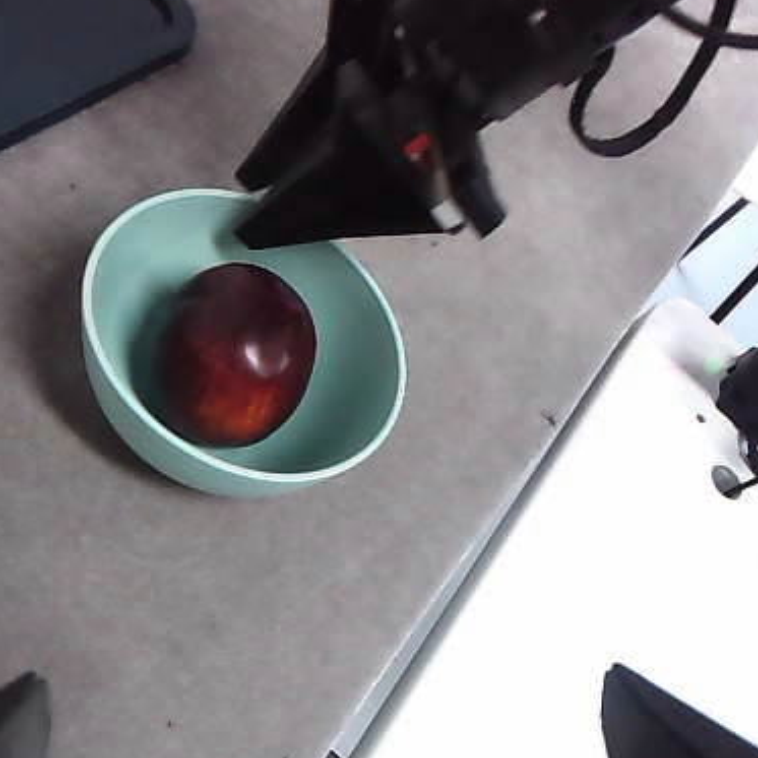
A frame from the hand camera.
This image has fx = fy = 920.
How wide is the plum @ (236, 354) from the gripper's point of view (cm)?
5.2
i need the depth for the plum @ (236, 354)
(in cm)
31.5
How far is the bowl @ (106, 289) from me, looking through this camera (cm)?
33.4
